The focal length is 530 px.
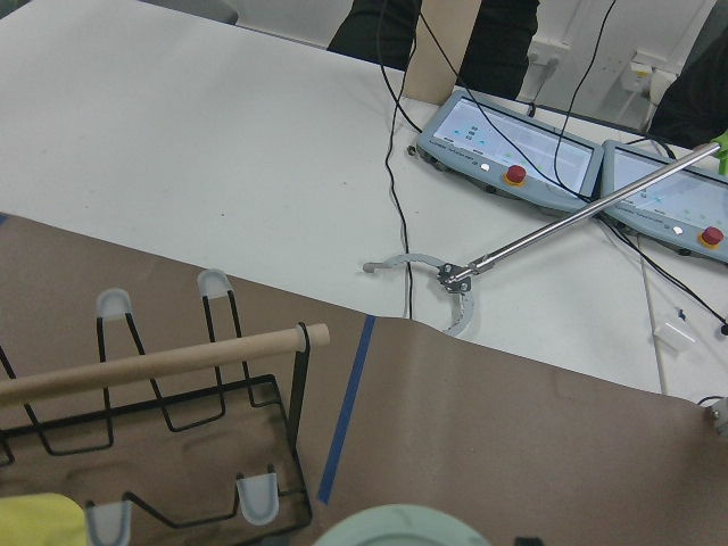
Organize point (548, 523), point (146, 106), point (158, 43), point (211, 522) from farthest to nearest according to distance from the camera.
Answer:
1. point (158, 43)
2. point (146, 106)
3. point (548, 523)
4. point (211, 522)

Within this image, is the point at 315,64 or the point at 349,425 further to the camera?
the point at 315,64

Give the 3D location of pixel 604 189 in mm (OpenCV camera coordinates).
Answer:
(404, -146, 891)

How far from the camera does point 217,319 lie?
0.517 m

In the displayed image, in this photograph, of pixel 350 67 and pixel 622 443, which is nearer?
pixel 622 443

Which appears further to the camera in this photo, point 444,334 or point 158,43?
point 158,43

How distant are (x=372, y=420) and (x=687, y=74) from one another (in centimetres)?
135.4

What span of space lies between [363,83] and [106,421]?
80.6 cm

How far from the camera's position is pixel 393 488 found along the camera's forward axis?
443mm

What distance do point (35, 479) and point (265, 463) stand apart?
17.0 cm

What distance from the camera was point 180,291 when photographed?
0.529 m

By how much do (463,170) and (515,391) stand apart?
0.445m

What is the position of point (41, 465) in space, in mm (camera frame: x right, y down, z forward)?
(-247, 145, 402)

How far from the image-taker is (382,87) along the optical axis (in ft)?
3.398

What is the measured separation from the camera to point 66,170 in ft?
2.467

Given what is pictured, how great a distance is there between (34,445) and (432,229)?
57.3 centimetres

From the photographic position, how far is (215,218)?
74.1 cm

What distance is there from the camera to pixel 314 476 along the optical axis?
1.436ft

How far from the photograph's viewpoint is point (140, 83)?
913 millimetres

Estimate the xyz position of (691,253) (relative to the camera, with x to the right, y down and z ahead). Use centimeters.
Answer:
(52.7, -3.7, 85.3)

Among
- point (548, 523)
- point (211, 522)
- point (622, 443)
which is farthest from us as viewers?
point (622, 443)

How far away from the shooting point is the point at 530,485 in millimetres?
466

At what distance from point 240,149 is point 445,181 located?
0.338 metres
